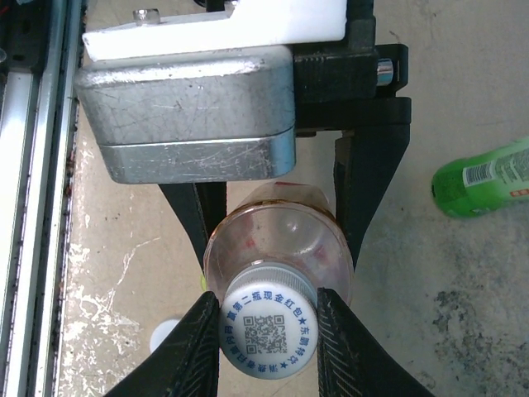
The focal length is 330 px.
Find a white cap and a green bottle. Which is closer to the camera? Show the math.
White cap: at (269, 322), depth ~ 8.6 cm
Green bottle: at (473, 186), depth ~ 32.7 cm
Depths: 8.6 < 32.7
Answer: white cap
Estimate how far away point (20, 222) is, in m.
0.290
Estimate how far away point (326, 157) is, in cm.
36.4
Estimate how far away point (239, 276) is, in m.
0.094
